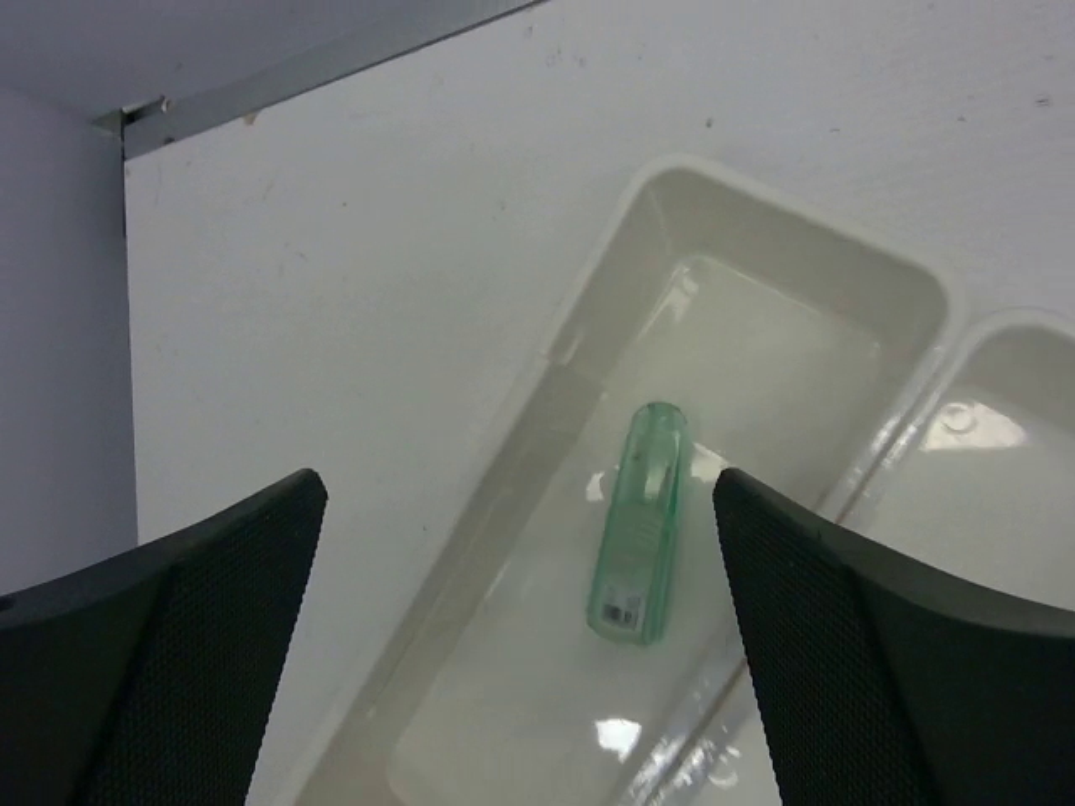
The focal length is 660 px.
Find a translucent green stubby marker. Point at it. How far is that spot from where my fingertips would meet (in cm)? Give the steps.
Where the fingertips would meet: pixel (511, 516), depth ≈ 14.8 cm
Translucent green stubby marker: pixel (639, 541), depth ≈ 22.9 cm
Ahead = object depth − fingertip depth = 22.9 − 14.8 = 8.1 cm
Right of the fingertips ≈ 4.0 cm
Down from the fingertips ≈ 2.2 cm
Total distance = √(ahead² + right² + down²) = √(8.1² + 4.0² + 2.2²) = 9.3 cm
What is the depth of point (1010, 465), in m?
0.201
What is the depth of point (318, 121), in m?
0.313
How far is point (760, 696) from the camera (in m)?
0.124
